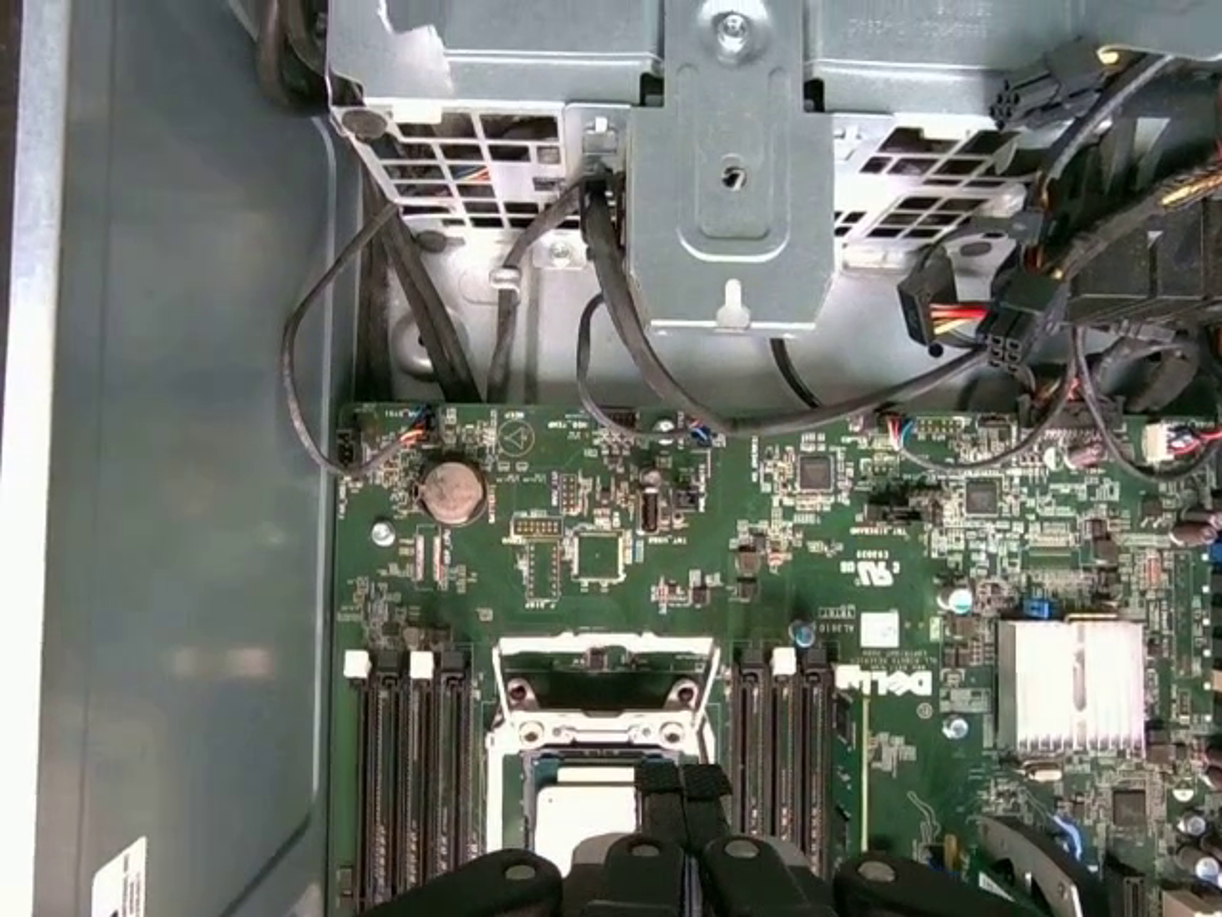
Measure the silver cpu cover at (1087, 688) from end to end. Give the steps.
Real size ≈ 4.8 cm
Edges: (999, 688), (1144, 688)
Size in pixels = 1144 - 999 = 145 px
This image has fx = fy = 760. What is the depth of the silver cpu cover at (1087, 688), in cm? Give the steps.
Depth = focal length · real size / size in pixels = 760 · 4.8 / 145 = 25.2 cm
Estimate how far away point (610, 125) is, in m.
0.187
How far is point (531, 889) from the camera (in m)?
0.094
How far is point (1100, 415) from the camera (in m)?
0.251
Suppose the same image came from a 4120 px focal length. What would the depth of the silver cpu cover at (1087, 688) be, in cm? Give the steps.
Depth = focal length · real size / size in pixels = 4120 · 4.8 / 145 = 136.4 cm
